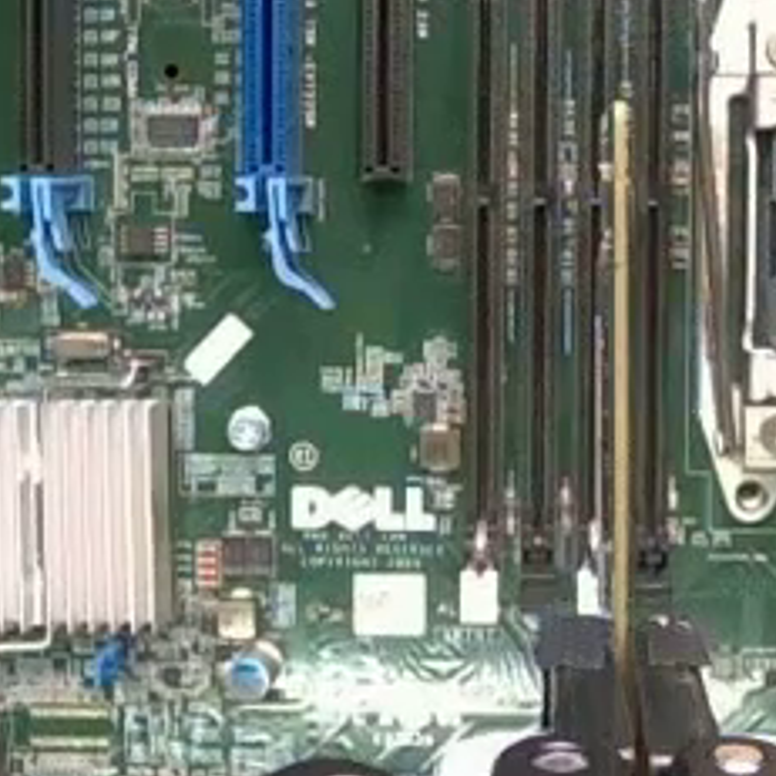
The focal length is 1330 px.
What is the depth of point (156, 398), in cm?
24.4
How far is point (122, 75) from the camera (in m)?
0.24
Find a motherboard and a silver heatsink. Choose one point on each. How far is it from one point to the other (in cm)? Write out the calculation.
Motherboard: at (529, 129), depth ~ 24.1 cm
Silver heatsink: at (35, 492), depth ~ 23.8 cm
Offset in the image plane ~ 11.1 cm
Depth offset = 24.1 - 23.8 = 0.3 cm
Straight-line distance = sqrt(offset in the image plane**2 + depth offset**2) = sqrt(11.1**2 + 0.3**2) = 11.1 cm
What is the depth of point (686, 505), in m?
0.25
